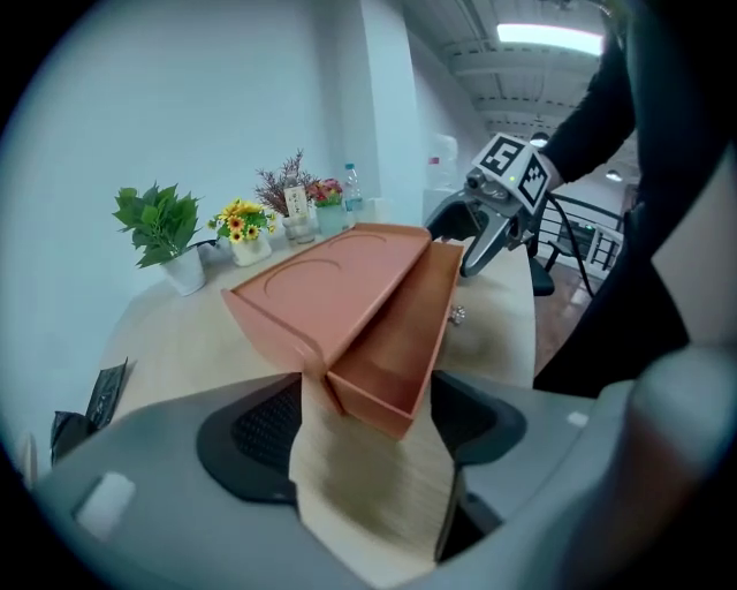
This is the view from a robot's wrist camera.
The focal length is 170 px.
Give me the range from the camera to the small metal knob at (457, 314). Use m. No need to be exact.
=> 0.20 m
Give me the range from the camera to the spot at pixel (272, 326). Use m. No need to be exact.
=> 0.12 m
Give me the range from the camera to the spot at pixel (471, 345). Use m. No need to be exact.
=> 0.17 m
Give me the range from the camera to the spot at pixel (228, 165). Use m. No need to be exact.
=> 0.54 m
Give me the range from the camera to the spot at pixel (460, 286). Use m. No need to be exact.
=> 0.26 m
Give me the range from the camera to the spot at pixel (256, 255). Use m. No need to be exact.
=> 0.42 m
